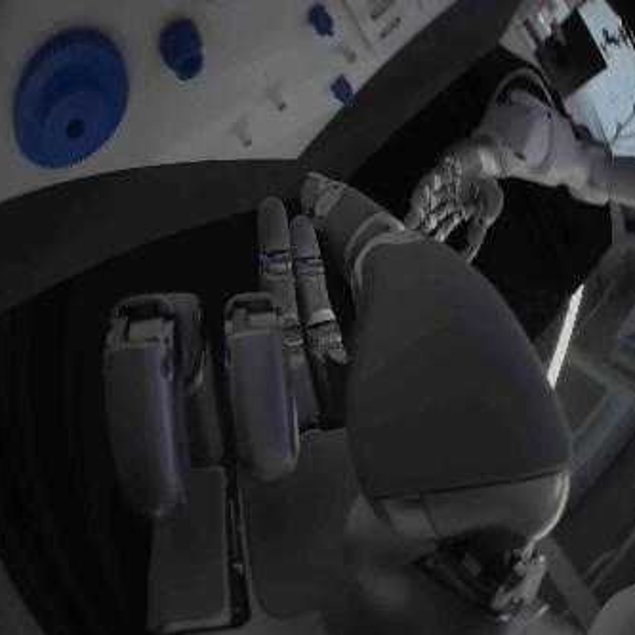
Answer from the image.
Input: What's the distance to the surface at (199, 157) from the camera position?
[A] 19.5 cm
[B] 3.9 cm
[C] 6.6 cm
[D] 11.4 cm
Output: A
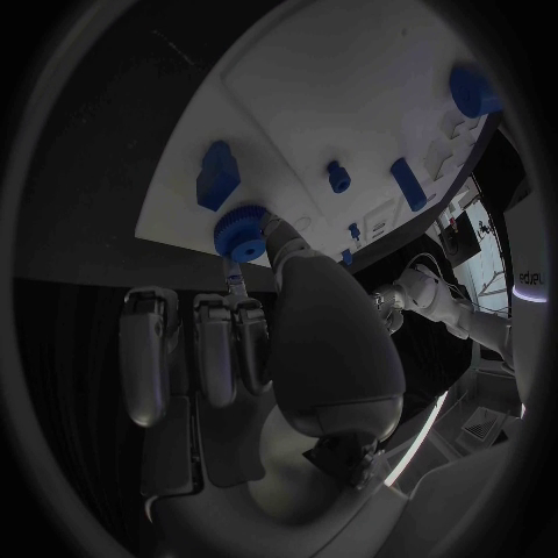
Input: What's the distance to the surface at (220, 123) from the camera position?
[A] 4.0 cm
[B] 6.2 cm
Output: B
